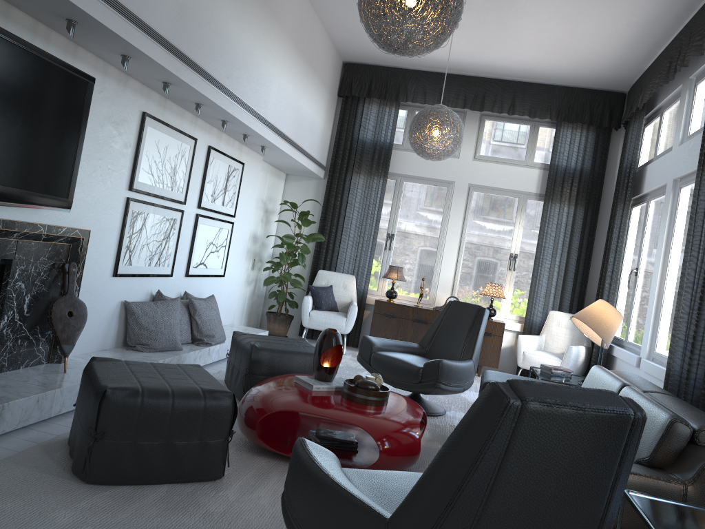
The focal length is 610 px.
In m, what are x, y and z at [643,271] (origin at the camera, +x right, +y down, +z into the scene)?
(2.66, 0.29, 5.58)

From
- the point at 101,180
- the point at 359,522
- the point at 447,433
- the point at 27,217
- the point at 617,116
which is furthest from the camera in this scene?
the point at 617,116

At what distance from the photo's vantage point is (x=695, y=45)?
4.48 m

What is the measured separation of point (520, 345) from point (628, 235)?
1577mm

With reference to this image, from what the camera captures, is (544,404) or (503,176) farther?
(503,176)

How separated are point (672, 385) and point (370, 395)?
214 centimetres

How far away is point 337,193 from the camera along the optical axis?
7.20 m

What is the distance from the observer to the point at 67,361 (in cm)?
351

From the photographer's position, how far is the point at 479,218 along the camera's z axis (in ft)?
23.0

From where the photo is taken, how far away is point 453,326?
4.78 metres

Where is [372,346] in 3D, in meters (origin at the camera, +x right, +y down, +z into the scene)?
(0.15, 0.79, 4.55)

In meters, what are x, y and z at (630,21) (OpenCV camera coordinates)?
(2.28, -1.79, 4.99)

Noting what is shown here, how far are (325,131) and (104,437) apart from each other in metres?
5.19

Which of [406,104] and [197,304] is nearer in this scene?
[197,304]

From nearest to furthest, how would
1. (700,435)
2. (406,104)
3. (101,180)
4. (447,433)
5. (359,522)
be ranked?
(359,522), (700,435), (101,180), (447,433), (406,104)

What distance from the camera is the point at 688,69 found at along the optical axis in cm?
503

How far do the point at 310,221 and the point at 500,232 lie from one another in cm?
216

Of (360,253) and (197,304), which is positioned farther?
(360,253)

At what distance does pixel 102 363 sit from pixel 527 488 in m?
2.06

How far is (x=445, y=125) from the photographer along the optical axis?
5.38m

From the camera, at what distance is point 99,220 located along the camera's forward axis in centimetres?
370

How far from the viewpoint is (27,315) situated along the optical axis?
3.17 m

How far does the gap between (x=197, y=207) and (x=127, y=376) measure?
260 cm
